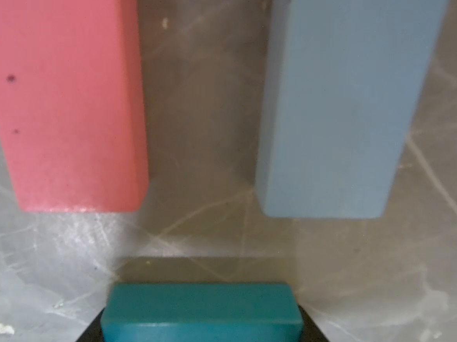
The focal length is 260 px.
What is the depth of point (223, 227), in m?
0.081
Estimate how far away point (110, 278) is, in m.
0.088
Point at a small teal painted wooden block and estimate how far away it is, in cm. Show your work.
Pixel: (187, 335)
Edges: (104, 335), (299, 335)
Span in the image = 299 − 104 = 195 px
Real span ≈ 5.8 cm
Depth = focal length × real span ÷ span in the image = 260 × 5.8 ÷ 195 = 7.7 cm
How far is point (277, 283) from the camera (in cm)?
8.8
